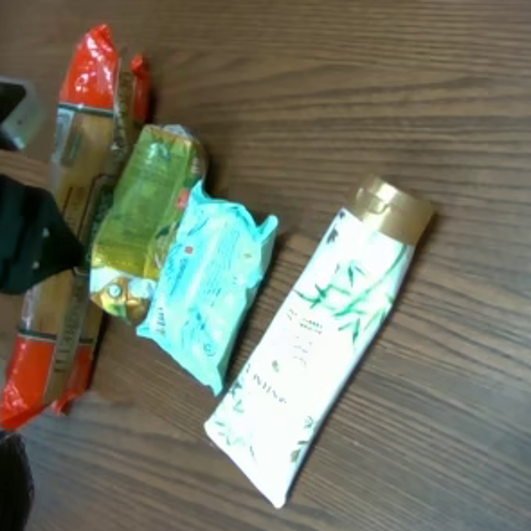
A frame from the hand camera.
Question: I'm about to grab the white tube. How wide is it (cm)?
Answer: Approx. 5 centimeters

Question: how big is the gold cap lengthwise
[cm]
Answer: Approx. 4 centimeters

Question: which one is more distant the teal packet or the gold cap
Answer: The teal packet

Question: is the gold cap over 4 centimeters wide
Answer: No

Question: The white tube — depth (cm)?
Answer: Approx. 36 centimeters

